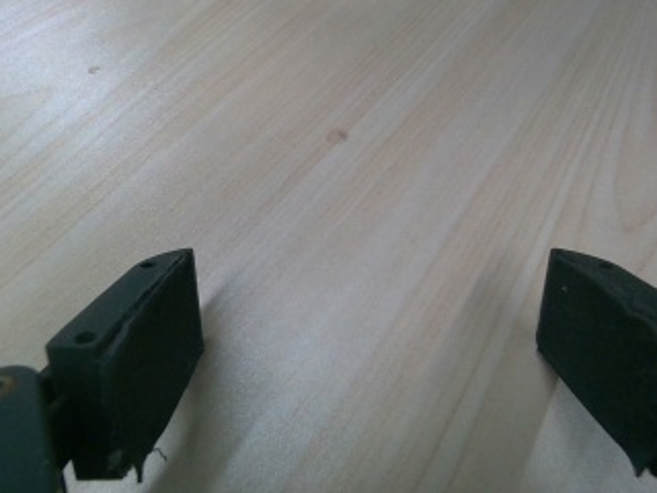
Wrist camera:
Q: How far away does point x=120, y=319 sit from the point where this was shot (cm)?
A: 6.6 cm
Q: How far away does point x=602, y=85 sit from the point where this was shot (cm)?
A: 14.6 cm
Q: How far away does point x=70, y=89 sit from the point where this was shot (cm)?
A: 14.4 cm
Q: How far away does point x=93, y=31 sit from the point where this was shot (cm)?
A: 15.7 cm
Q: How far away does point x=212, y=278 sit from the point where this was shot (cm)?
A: 11.3 cm
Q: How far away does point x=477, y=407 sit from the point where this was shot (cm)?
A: 9.8 cm
